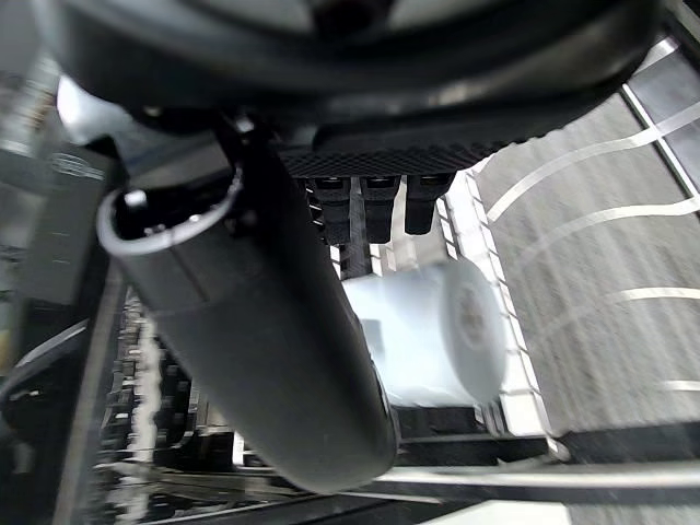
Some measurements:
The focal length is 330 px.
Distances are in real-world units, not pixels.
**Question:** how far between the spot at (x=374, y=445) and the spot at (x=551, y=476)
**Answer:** approximately 7.4 cm

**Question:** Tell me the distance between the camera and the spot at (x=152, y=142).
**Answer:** approximately 4.5 cm

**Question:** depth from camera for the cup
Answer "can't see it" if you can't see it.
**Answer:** approximately 13.5 cm

